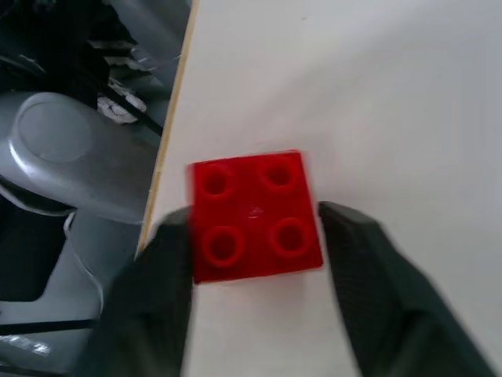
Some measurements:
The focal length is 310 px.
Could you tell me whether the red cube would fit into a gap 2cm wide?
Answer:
no
